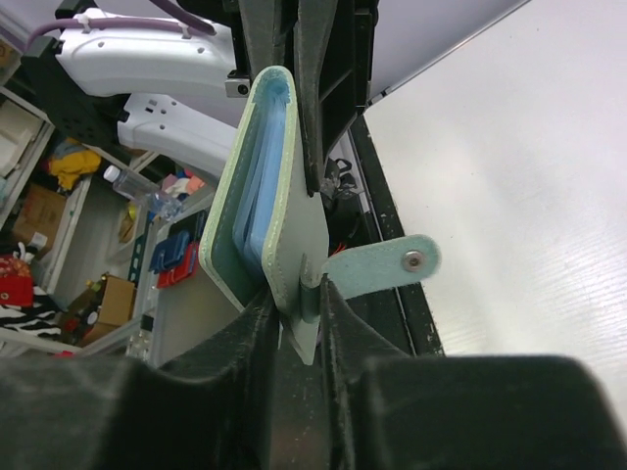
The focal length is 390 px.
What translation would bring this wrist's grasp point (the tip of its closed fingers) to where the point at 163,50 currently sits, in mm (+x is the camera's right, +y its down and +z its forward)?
(-119, -172, 162)

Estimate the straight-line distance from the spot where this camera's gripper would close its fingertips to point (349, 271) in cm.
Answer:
2.1

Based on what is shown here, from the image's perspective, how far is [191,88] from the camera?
1.105ft

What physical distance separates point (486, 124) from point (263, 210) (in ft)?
1.578

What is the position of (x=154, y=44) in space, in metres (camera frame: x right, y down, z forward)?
(-0.133, -0.159, 0.313)

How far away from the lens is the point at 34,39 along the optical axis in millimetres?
338

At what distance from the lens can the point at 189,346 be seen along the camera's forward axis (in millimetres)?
671

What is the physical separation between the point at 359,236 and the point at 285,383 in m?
0.224

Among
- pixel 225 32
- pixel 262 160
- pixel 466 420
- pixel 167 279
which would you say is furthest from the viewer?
pixel 167 279

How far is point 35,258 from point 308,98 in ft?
7.734

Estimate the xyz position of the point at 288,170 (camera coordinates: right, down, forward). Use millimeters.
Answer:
(-9, -21, 123)

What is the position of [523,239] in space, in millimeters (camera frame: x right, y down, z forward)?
(224, 2, 412)

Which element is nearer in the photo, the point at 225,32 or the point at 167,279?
the point at 225,32

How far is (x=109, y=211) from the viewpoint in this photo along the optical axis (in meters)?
2.757

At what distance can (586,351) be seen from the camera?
0.336m

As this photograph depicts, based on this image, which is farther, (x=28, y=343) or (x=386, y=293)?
(x=28, y=343)

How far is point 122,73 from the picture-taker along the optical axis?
336mm

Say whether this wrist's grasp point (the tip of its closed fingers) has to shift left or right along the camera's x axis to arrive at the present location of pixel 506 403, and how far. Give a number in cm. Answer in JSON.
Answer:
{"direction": "right", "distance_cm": 2.2}

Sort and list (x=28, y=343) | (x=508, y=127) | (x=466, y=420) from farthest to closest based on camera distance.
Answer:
(x=28, y=343) > (x=508, y=127) > (x=466, y=420)

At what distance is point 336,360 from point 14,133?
2.645m

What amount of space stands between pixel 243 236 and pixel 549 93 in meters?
0.505

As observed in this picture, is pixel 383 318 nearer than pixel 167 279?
Yes

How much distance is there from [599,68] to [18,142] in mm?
2550

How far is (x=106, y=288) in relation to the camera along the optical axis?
1.934 meters

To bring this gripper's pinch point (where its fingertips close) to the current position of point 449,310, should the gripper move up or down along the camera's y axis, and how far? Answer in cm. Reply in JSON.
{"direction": "down", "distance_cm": 6.3}

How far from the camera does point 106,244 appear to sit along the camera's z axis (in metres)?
2.641

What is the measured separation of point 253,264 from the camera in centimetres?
12.7
